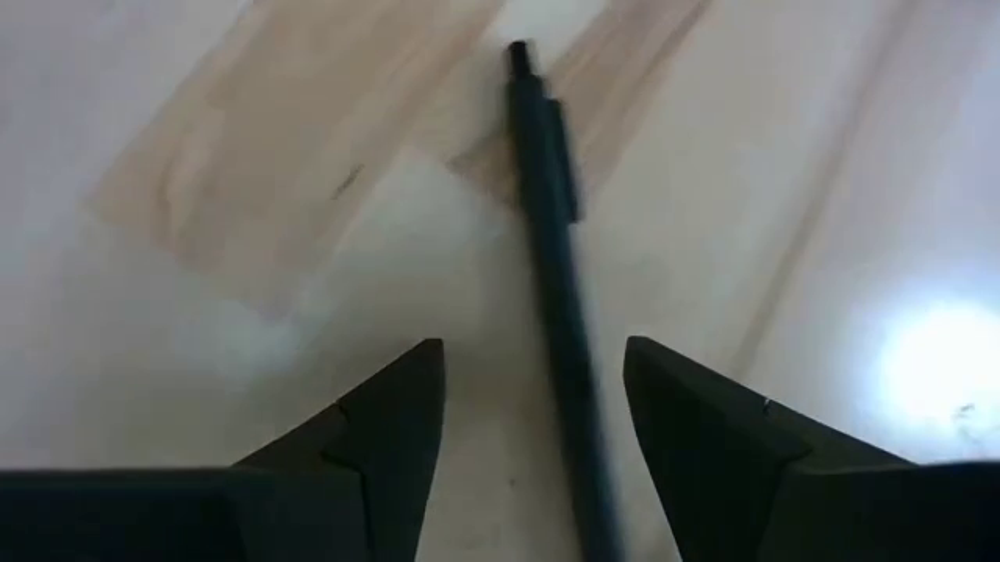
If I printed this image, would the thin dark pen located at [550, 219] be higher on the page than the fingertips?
yes
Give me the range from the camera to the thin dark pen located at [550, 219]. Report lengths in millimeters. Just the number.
116
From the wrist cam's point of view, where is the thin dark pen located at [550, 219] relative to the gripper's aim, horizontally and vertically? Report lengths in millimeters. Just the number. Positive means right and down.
[2, -28]
